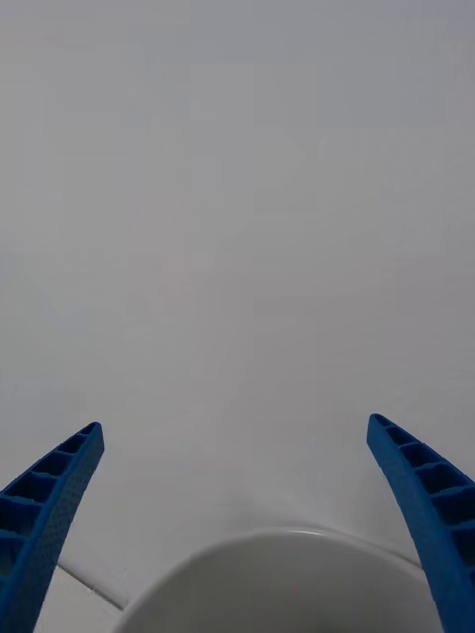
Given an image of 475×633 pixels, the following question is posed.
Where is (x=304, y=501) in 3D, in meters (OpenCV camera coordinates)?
(0.043, 0.115, 0.241)

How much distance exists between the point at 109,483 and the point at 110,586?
0.545ft

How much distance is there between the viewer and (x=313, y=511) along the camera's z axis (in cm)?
23.8

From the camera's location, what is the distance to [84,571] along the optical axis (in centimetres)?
42.0

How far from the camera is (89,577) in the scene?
1.383 feet

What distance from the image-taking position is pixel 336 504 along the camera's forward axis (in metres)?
0.230

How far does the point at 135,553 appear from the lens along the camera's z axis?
1.156 feet

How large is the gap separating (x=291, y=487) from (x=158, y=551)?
16.4 centimetres

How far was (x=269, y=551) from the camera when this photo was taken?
24.3 centimetres

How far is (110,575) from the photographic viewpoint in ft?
1.303

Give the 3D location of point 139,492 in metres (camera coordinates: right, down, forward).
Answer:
(-0.081, 0.146, 0.323)

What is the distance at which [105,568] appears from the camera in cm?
39.1

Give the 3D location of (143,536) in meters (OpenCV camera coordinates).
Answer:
(-0.081, 0.192, 0.337)

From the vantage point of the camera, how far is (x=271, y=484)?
25.1 cm
